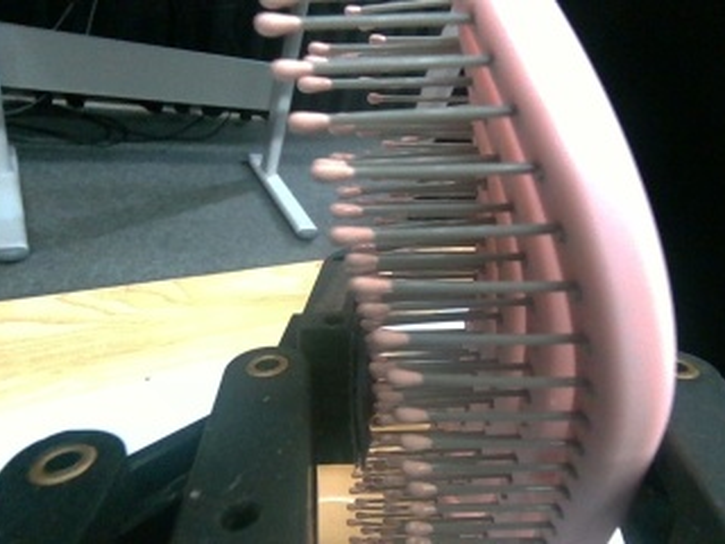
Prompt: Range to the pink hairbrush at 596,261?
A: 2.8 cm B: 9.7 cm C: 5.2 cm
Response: C

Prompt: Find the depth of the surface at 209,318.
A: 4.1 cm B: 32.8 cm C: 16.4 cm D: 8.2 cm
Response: B

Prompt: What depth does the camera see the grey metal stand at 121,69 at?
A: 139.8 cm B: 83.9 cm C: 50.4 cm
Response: A

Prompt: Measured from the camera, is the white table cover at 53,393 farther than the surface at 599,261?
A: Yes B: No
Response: A

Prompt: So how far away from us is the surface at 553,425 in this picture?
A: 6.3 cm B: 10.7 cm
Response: A

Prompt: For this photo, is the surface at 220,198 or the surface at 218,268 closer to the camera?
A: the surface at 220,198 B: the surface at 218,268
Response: B

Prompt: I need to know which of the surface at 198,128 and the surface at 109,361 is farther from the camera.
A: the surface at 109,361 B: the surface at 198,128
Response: B

